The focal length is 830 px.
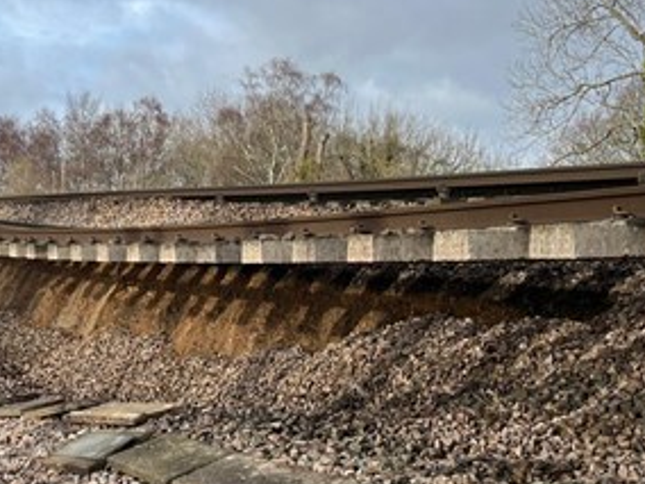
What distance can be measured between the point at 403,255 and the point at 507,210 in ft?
3.78

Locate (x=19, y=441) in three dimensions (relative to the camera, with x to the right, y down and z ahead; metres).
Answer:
(-3.15, 2.06, 8.22)

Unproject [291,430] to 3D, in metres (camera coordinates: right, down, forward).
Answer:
(-0.29, 1.77, 7.60)

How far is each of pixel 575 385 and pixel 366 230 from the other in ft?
8.17

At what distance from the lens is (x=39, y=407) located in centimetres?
982

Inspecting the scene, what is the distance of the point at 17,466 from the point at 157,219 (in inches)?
316

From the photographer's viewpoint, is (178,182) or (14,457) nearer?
(14,457)

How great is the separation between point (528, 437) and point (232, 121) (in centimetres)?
3727

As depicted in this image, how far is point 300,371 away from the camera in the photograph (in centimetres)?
927

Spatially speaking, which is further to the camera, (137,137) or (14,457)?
(137,137)

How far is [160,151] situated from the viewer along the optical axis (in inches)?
2179

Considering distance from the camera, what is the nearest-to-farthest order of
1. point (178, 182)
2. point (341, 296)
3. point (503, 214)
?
1. point (503, 214)
2. point (341, 296)
3. point (178, 182)

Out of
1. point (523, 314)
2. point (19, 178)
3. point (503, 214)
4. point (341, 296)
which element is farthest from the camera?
point (19, 178)

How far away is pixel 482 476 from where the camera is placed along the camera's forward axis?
6079mm

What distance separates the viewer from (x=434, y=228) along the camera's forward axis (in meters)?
7.52

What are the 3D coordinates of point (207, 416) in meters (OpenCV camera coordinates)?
(-1.20, 1.83, 8.42)

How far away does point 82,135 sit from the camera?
6075 centimetres

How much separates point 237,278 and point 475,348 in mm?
4442

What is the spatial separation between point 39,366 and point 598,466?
9.86 m

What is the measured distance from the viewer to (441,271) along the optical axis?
30.5 feet

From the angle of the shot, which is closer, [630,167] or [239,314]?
[630,167]

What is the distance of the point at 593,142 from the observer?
74.9ft

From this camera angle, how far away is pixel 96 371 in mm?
12046
